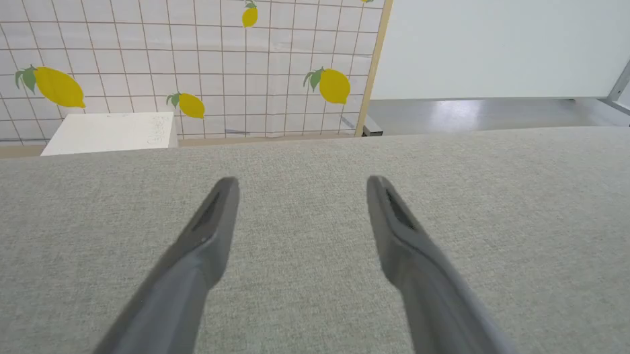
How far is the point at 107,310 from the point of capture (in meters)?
0.142

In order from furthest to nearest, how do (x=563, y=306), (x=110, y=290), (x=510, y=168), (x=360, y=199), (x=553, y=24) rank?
1. (x=553, y=24)
2. (x=510, y=168)
3. (x=360, y=199)
4. (x=563, y=306)
5. (x=110, y=290)

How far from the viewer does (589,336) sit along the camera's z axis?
166 millimetres

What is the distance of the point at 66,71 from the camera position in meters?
0.605

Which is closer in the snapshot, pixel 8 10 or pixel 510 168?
pixel 510 168

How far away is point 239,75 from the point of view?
713 millimetres

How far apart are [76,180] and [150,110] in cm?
55.7

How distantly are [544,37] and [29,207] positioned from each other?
4.502ft

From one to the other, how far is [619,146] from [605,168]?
3.36 inches

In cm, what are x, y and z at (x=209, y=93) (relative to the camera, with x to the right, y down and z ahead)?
(-23.9, -19.1, 71.7)

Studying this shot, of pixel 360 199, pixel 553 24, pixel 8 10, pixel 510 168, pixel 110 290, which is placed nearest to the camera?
pixel 110 290

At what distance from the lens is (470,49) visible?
3.398 feet

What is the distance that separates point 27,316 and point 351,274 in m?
0.153

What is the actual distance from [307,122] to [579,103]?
128.3cm

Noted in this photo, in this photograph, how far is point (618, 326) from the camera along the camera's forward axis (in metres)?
0.173

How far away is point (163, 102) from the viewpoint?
2.303 ft

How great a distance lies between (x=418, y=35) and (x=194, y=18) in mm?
636

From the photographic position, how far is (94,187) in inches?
8.20

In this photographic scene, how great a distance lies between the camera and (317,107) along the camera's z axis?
818 millimetres

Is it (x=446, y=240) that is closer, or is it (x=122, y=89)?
(x=446, y=240)

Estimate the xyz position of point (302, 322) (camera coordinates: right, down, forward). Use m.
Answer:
(-0.006, 0.066, 0.151)

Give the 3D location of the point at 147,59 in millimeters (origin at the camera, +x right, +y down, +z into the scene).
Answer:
(-344, -243, 637)

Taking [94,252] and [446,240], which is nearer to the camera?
[94,252]
